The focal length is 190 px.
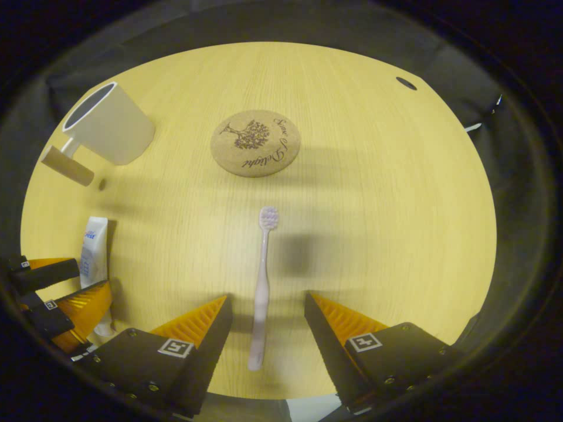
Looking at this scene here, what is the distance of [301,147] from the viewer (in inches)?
8.05

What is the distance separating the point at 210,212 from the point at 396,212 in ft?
0.643

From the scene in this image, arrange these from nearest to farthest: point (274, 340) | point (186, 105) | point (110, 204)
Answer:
point (274, 340) < point (110, 204) < point (186, 105)

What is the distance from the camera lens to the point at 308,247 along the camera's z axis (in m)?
0.175

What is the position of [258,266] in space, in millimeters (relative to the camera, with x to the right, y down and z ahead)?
(-20, 57, 168)

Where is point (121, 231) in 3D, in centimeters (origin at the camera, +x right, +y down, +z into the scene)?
(-18.2, 2.2, 16.5)

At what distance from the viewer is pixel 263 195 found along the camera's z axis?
18.6 cm

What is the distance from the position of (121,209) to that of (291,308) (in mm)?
229

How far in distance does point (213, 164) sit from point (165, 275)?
142 mm

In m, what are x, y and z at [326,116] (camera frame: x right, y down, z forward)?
(0.062, -0.140, 0.220)

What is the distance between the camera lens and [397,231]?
183mm

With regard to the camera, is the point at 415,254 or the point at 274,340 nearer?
the point at 274,340

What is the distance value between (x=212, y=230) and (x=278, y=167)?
0.318 ft

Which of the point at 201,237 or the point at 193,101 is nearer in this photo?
the point at 201,237

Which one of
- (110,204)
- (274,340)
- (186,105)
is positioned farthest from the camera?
(186,105)

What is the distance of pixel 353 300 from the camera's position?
0.164 m

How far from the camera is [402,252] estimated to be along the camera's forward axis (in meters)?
0.178

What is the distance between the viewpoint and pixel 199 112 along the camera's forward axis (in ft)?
0.704

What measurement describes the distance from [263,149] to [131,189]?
0.165 m

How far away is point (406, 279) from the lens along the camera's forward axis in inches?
6.75

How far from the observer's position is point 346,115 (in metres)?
0.222

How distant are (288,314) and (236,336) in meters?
0.058

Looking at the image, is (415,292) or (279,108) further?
(279,108)
